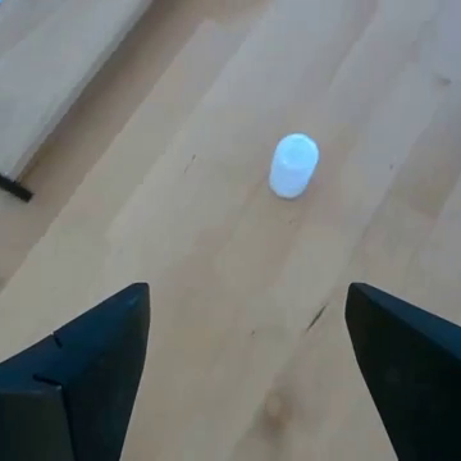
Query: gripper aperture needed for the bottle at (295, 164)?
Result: 32mm
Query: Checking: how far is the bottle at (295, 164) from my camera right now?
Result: 308mm
